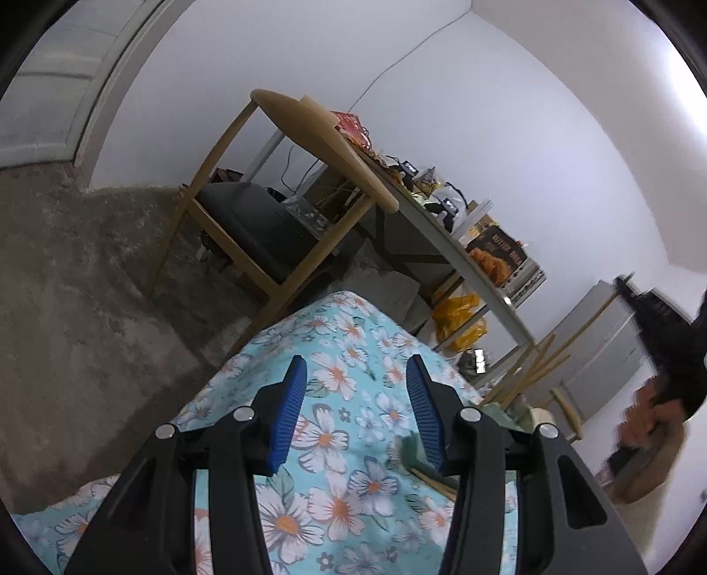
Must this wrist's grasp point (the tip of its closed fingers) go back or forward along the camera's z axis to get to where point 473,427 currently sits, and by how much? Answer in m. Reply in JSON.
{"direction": "back", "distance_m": 0.062}

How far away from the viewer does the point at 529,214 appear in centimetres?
172.7

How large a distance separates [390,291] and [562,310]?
5.498ft

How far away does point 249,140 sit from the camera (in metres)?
1.38

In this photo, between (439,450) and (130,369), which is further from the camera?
(130,369)

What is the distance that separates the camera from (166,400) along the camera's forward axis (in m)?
0.55

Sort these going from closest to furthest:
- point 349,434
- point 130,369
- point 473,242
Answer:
point 349,434, point 130,369, point 473,242

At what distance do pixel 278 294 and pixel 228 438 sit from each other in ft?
1.77

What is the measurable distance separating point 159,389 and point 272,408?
70.2 cm

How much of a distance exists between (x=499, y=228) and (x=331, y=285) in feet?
2.42

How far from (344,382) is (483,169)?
203.9cm

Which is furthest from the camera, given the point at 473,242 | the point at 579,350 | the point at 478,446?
the point at 579,350

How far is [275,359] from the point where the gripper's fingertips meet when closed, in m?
0.20

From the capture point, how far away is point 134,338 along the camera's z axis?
575 mm

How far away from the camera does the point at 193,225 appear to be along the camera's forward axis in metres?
1.11

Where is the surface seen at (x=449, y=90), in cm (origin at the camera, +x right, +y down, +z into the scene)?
(76.0, -166.1, 160.5)

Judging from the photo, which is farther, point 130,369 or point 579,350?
point 579,350

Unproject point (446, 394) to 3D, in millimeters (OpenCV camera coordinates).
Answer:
(33, 34, 88)

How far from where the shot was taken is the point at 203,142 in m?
1.09

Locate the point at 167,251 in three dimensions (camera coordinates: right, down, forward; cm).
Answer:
(-51.8, -12.8, 61.9)

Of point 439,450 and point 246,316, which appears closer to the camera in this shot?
point 439,450

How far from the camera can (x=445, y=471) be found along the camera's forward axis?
0.06 metres

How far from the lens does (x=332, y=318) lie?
0.42 meters

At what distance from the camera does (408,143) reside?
71.55 inches

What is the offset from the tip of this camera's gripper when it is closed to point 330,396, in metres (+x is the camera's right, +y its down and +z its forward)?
(-0.025, 0.070, 0.146)

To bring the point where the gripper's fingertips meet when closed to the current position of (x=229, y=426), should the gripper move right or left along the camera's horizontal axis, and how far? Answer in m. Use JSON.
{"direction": "left", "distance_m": 0.037}

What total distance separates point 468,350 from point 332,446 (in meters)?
1.84
